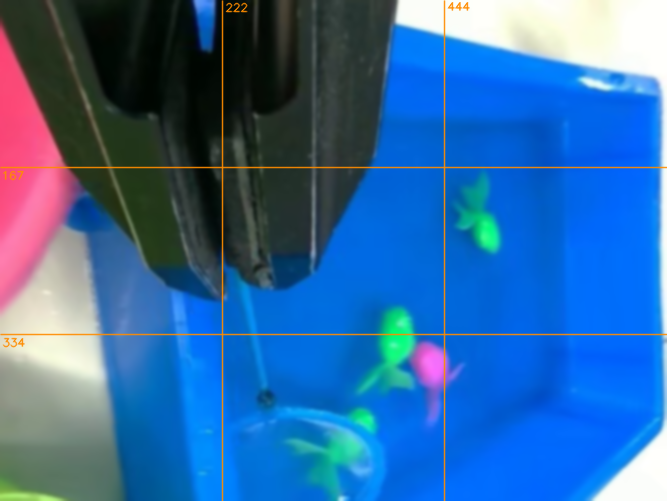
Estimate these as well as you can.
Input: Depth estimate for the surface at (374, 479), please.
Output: 8.4 in
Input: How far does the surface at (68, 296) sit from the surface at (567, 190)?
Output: 11.0 in
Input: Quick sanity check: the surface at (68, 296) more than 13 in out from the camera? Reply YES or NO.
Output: NO
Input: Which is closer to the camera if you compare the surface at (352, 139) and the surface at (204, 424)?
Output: the surface at (352, 139)
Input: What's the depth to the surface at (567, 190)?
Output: 12.9 in
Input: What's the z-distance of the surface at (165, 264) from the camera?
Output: 2.8 in
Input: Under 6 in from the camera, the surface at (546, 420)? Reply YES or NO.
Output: NO
